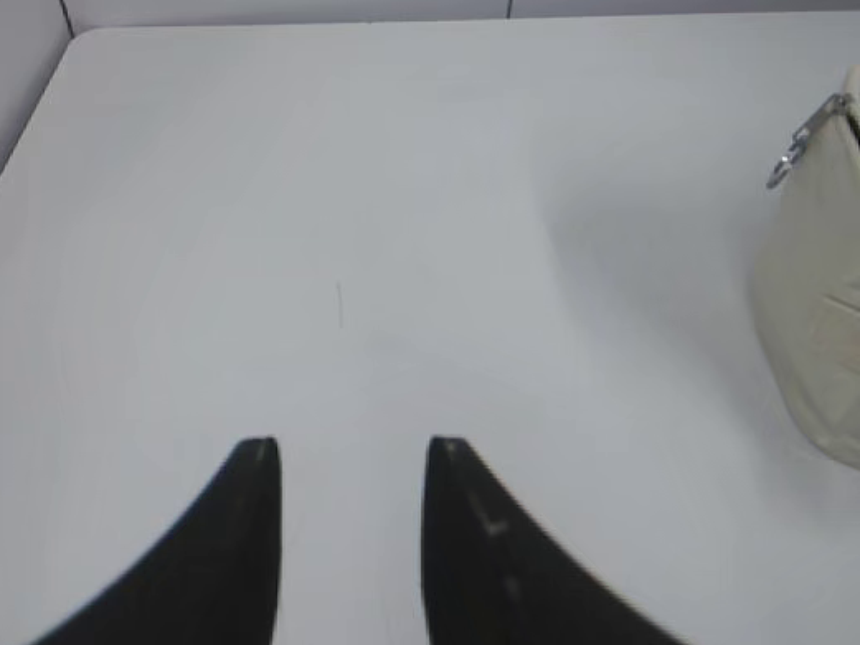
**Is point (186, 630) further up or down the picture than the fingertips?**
In the picture, point (186, 630) appears further down.

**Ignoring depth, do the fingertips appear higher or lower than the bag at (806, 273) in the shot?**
The fingertips are lower in the shot.

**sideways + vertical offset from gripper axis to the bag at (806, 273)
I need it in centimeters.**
Move the gripper 22.7 cm right and 7.0 cm down.

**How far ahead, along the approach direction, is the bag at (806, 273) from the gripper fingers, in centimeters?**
About 27.4 cm along the axis.

